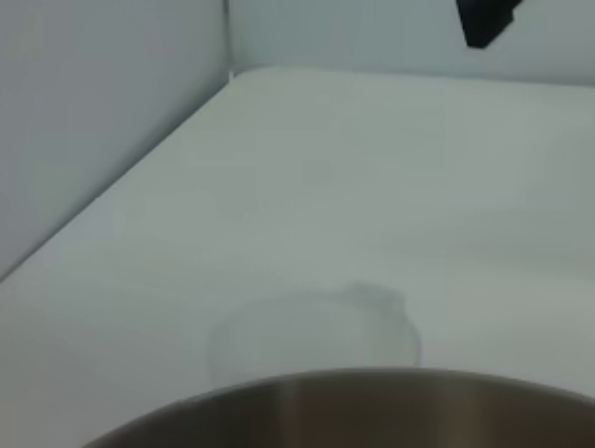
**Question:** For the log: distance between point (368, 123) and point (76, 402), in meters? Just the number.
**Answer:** 0.324

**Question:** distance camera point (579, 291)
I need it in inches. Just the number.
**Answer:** 23.7

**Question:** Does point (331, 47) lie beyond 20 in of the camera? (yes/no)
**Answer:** Yes.

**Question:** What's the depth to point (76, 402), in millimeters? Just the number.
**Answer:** 535

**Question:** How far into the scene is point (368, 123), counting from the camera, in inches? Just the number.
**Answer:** 31.3

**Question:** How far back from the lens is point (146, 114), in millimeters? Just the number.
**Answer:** 773

